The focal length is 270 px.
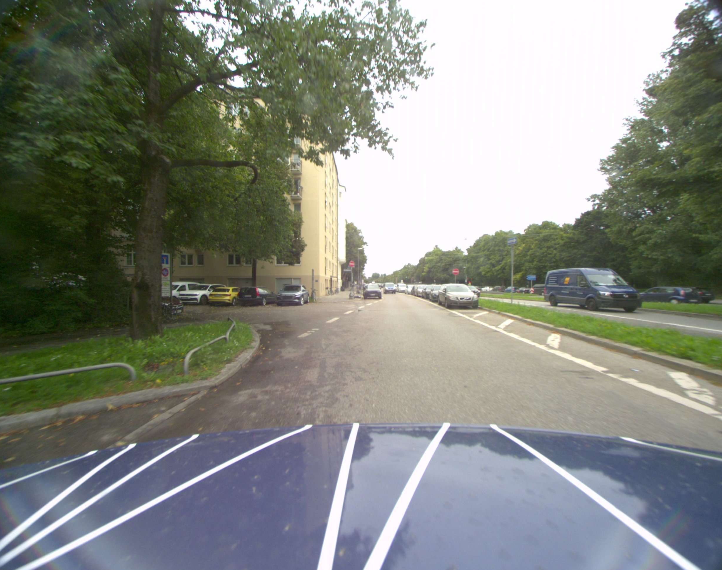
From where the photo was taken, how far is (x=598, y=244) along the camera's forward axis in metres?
46.1

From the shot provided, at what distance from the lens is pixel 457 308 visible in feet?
52.7

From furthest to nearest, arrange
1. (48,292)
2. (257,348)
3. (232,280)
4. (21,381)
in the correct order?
(232,280)
(48,292)
(257,348)
(21,381)

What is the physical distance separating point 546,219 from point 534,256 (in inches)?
703

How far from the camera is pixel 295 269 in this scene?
2981 centimetres

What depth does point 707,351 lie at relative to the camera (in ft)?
15.8

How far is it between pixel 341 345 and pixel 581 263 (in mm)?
55754

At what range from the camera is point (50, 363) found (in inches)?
185

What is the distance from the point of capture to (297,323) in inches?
456

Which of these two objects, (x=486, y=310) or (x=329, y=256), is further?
(x=329, y=256)

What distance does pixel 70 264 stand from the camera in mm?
8639

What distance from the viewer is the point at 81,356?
4800 mm

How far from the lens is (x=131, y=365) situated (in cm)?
461

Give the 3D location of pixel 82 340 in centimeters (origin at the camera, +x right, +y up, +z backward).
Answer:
(-828, -164, -775)

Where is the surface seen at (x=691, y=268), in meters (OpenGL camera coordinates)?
(42.11, 2.09, -34.97)

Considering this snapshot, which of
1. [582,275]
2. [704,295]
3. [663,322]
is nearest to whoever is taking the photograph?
[663,322]

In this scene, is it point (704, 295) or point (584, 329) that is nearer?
point (584, 329)

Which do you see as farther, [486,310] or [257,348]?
[486,310]

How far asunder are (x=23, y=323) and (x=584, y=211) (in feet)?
216

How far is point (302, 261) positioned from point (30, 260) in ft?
72.8

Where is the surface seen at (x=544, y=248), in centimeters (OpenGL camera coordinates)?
(4003, 800, -5961)

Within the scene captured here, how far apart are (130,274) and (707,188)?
21.5m

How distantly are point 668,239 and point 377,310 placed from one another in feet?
137
